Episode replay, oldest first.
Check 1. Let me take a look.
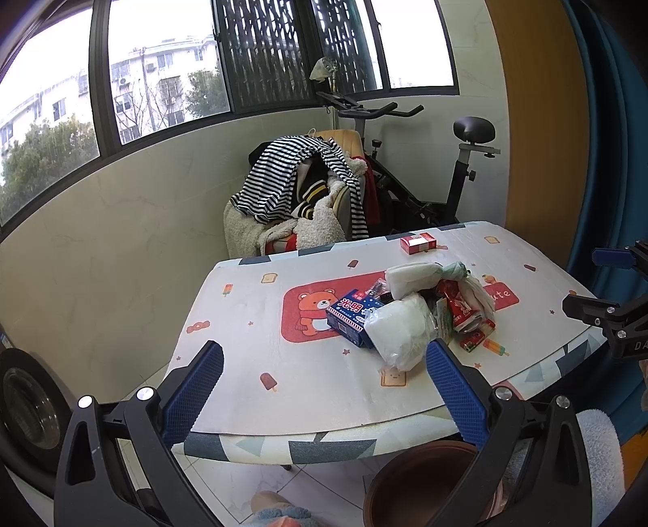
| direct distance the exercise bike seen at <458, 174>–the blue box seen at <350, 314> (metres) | 0.954 |
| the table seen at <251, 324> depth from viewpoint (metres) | 0.501 |
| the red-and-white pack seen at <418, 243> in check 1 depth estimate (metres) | 0.619 |
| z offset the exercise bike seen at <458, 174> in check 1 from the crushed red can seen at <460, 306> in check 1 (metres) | 0.626 |
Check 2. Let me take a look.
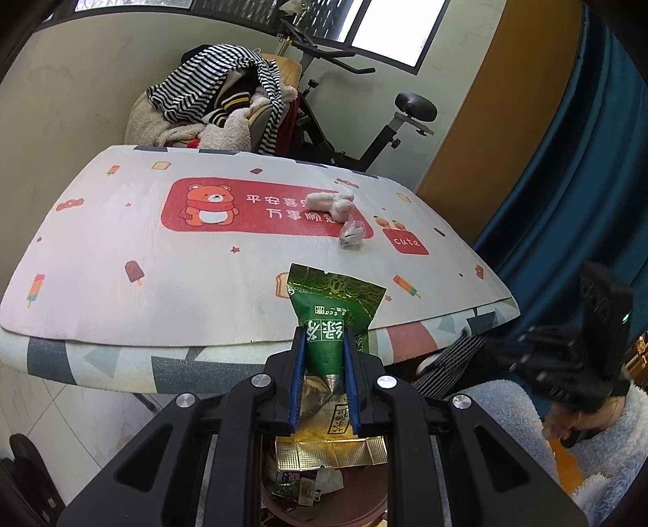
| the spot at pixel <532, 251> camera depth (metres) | 0.491 |
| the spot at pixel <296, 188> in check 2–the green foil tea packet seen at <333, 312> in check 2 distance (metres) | 0.438 |
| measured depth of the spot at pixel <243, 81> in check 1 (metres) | 1.131 |
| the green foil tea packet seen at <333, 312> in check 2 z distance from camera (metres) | 0.123 |
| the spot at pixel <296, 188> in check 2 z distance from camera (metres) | 0.511 |
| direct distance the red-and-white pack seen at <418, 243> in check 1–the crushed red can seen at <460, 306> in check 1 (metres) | 0.302 |
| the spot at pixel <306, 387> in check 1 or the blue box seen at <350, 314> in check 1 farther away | blue box seen at <350, 314> in check 1 |
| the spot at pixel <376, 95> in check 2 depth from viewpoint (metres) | 1.127 |
